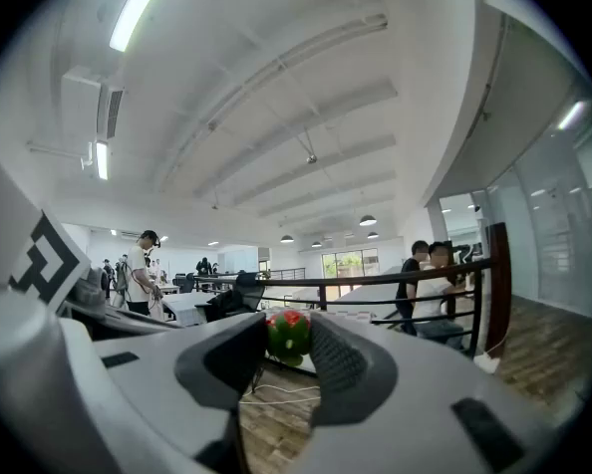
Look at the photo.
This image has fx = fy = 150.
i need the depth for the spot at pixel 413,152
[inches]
88.9 inches

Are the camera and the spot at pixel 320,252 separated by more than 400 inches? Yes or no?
No

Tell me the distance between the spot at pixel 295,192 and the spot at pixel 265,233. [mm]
2041 millimeters

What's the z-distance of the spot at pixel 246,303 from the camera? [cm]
159.8 centimeters

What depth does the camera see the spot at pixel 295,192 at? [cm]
500.7 centimeters

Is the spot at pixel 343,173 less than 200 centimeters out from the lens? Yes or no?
No

